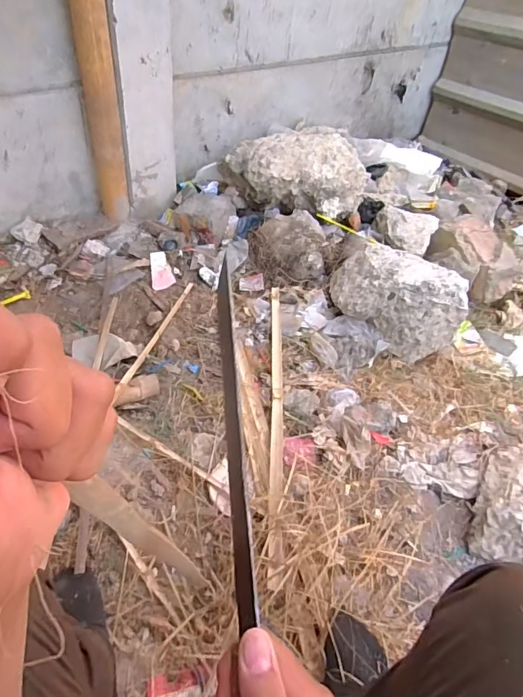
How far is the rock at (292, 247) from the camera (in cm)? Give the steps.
Endpoints: (248, 242), (327, 242)
Real size ≈ 24.7 cm
Size in pixels = 327 - 248 = 79 px
Focal length ≈ 440 px
Distance = focal length · real size / size in pixels = 440 · 24.7 / 79 = 137.6 cm
